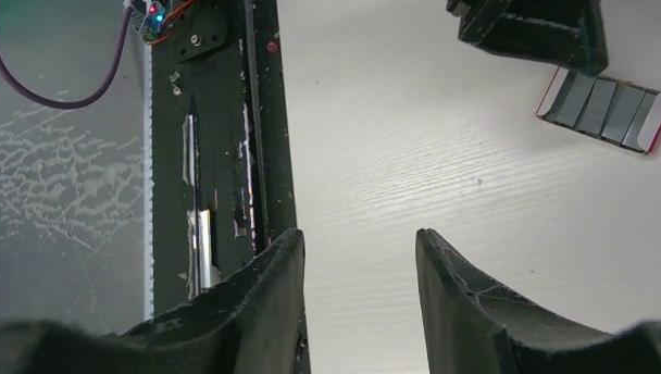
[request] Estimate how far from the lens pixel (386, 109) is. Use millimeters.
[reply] 372 millimeters
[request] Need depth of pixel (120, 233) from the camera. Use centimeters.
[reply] 48.0 centimeters
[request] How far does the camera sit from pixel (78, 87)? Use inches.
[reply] 22.2 inches
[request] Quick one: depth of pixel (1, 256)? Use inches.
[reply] 22.2 inches
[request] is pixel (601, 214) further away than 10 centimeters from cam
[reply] yes
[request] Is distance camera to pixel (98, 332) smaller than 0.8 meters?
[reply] yes
